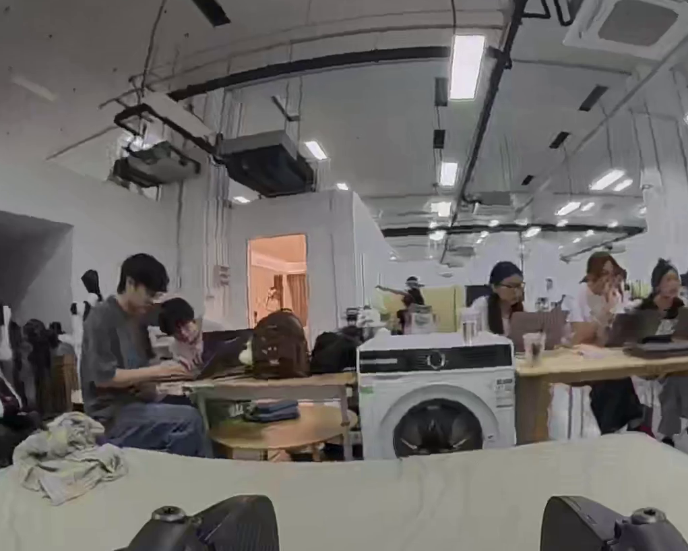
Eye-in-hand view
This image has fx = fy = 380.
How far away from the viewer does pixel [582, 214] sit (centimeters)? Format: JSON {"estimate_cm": 700.8}
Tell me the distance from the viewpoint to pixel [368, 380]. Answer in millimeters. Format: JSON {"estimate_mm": 1370}
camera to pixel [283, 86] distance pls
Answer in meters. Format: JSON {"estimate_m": 6.258}
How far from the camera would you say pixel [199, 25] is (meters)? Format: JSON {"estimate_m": 4.807}
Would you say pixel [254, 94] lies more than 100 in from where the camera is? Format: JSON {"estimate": true}
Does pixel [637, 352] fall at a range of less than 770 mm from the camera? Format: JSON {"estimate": false}
